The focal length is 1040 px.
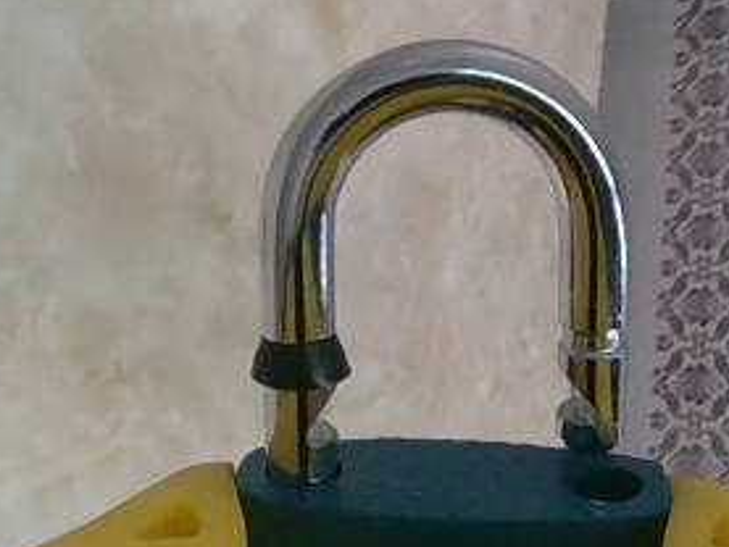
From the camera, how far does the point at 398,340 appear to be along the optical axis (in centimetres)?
57.5

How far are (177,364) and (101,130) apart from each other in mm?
103

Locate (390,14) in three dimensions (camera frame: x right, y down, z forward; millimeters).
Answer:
(15, -144, 565)

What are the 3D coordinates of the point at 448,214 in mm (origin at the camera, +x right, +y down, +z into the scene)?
(51, -36, 616)

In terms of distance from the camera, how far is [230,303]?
0.47 m

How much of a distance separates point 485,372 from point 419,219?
120 mm

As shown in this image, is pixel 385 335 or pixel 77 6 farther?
pixel 385 335

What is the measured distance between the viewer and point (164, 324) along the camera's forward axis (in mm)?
436

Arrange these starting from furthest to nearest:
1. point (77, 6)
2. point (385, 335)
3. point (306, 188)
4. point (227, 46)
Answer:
point (385, 335) > point (227, 46) > point (77, 6) > point (306, 188)

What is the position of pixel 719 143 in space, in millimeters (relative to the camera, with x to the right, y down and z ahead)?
(285, -104, 805)

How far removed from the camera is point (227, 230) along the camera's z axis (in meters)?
0.46

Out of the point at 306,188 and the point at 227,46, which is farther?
the point at 227,46

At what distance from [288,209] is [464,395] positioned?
563 millimetres

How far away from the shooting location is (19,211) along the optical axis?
378mm

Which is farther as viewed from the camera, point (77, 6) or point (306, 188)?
point (77, 6)

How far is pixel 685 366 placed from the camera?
78.3 centimetres

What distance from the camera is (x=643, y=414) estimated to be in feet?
2.60

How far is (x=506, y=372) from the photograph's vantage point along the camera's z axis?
0.68 m

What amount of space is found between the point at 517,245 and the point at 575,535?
61.2 centimetres

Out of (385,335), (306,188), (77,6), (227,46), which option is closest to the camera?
(306,188)

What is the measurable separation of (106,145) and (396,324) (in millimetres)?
218

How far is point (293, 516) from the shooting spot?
0.09 meters

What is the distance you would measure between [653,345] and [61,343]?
527 millimetres
